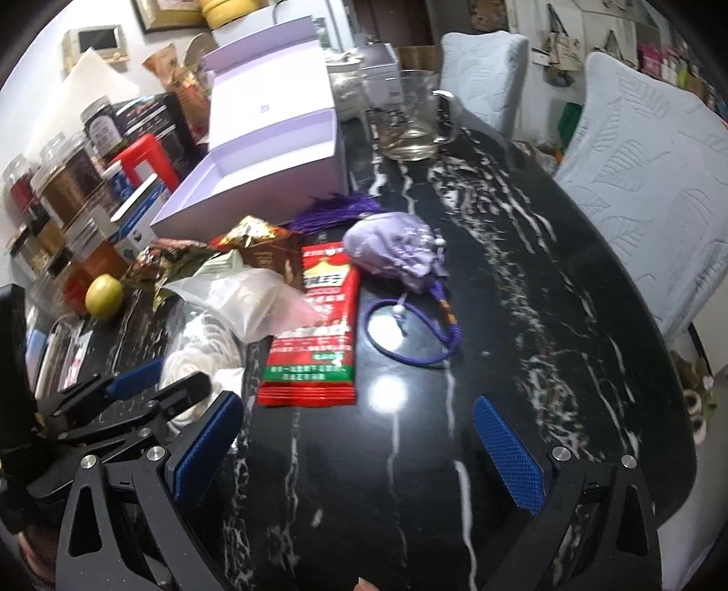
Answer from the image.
Guess how far the spot at (273, 234) is from the lens.
A. 87 mm B. 56 mm C. 137 mm D. 215 mm
D

Guess how far the spot at (411, 439) is from the lens.
A. 199 mm B. 87 mm C. 131 mm D. 301 mm
C

Guess how far the spot at (488, 223) is from the lens.
A. 31 mm B. 112 mm C. 58 mm D. 213 mm
D

Guess how far the spot at (229, 209) is from the lens.
A. 77 mm B. 246 mm C. 138 mm D. 43 mm
B

Guess how far the spot at (304, 425) is from the lens.
A. 261 mm B. 146 mm
B

Guess how far the spot at (472, 522) is from the lens.
A. 58 mm B. 98 mm C. 166 mm
B

How far apart, point to point, are the spot at (304, 425) and the spot at (229, 209)?
A. 1023 mm B. 610 mm C. 217 mm D. 364 mm
C

